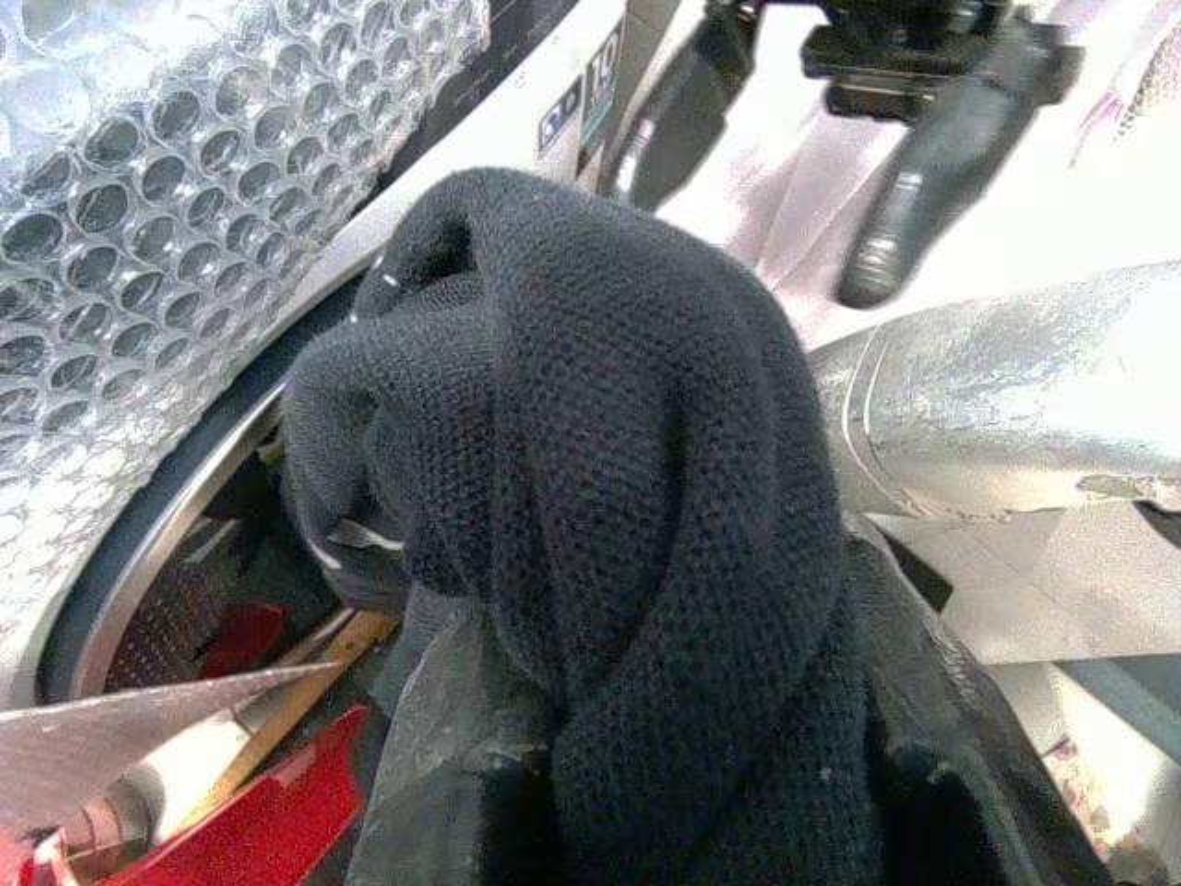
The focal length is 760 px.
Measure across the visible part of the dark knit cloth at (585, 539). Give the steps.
Real span ≈ 3.9 cm
Opposite edges: (409, 566), (834, 502)
Span in pixels = √((834 - 409)² + (566 - 502)²) = 430 px
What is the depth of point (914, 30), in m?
0.176
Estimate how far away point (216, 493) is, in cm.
30.0
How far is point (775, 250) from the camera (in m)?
0.484
